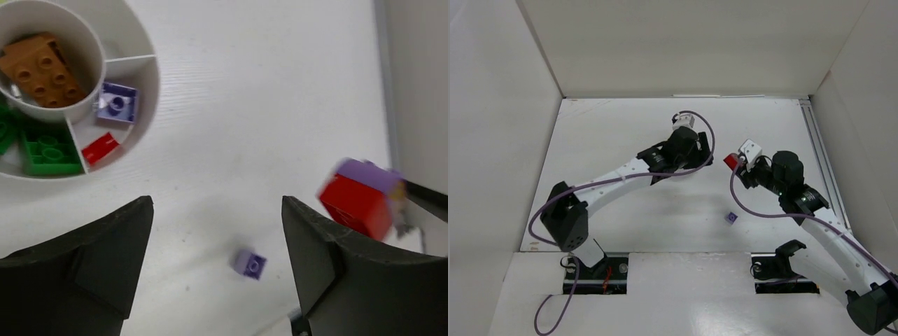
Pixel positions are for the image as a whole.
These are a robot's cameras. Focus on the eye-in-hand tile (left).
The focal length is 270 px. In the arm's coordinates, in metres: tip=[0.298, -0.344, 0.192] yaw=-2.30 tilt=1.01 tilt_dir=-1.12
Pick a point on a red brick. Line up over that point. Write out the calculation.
Red brick: at (100, 147)
Going straight down, the gripper lands at: (138, 189)
Gap right in the picture ≈ -0.044 m
Gap up in the picture ≈ 0.040 m
Picture right, in the arm's axes = (cos(yaw), sin(yaw)) = (cos(-2.30), sin(-2.30)) = (-0.666, -0.746)
Picture up, in the arm's axes = (-sin(yaw), cos(yaw)) = (0.746, -0.666)
Move = gap right * picture right + gap up * picture up = -0.044 * (-0.666, -0.746) + 0.040 * (0.746, -0.666) = (0.059, 0.006) m
Target = tip + move = (0.298, -0.344) + (0.059, 0.006) = (0.357, -0.338) m
Length of the move = sqrt(0.059^2 + 0.006^2) = 0.059 m
Lined up before moving (within 0.02 m)? 0.059 >= 0.02, so no
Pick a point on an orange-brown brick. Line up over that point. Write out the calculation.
Orange-brown brick: at (38, 66)
Going straight down, the gripper lands at: (138, 189)
Gap right in the picture ≈ -0.086 m
Gap up in the picture ≈ 0.088 m
Picture right, in the arm's axes = (cos(yaw), sin(yaw)) = (cos(-2.30), sin(-2.30)) = (-0.666, -0.746)
Picture up, in the arm's axes = (-sin(yaw), cos(yaw)) = (0.746, -0.666)
Move = gap right * picture right + gap up * picture up = -0.086 * (-0.666, -0.746) + 0.088 * (0.746, -0.666) = (0.123, 0.006) m
Target = tip + move = (0.298, -0.344) + (0.123, 0.006) = (0.421, -0.338) m
Length of the move = sqrt(0.123^2 + 0.006^2) = 0.123 m
Lined up before moving (within 0.02 m)? 0.123 >= 0.02, so no
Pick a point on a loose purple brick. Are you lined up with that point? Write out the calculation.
Loose purple brick: at (250, 264)
Going straight down, the gripper lands at: (138, 189)
Gap right in the picture ≈ 0.136 m
Gap up in the picture ≈ -0.100 m
Picture right, in the arm's axes = (cos(yaw), sin(yaw)) = (cos(-2.30), sin(-2.30)) = (-0.666, -0.746)
Picture up, in the arm's axes = (-sin(yaw), cos(yaw)) = (0.746, -0.666)
Move = gap right * picture right + gap up * picture up = 0.136 * (-0.666, -0.746) + (-0.100) * (0.746, -0.666) = (-0.165, -0.035) m
Target = tip + move = (0.298, -0.344) + (-0.165, -0.035) = (0.133, -0.379) m
Length of the move = sqrt((-0.165)^2 + (-0.035)^2) = 0.169 m
Lined up (within 0.02 m)? 0.169 >= 0.02, so no
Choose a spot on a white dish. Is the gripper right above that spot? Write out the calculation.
White dish: at (144, 84)
Going straight down, the gripper lands at: (138, 189)
Gap right in the picture ≈ -0.012 m (measured parallel to the ground, though from here the point appears right of the landing spot)
Gap up in the picture ≈ 0.094 m
Picture right, in the arm's axes = (cos(yaw), sin(yaw)) = (cos(-2.30), sin(-2.30)) = (-0.666, -0.746)
Picture up, in the arm's axes = (-sin(yaw), cos(yaw)) = (0.746, -0.666)
Move = gap right * picture right + gap up * picture up = -0.012 * (-0.666, -0.746) + 0.094 * (0.746, -0.666) = (0.078, -0.054) m
Target = tip + move = (0.298, -0.344) + (0.078, -0.054) = (0.376, -0.398) m
Length of the move = sqrt(0.078^2 + (-0.054)^2) = 0.095 m
Lined up (within 0.02 m)? 0.095 >= 0.02, so no
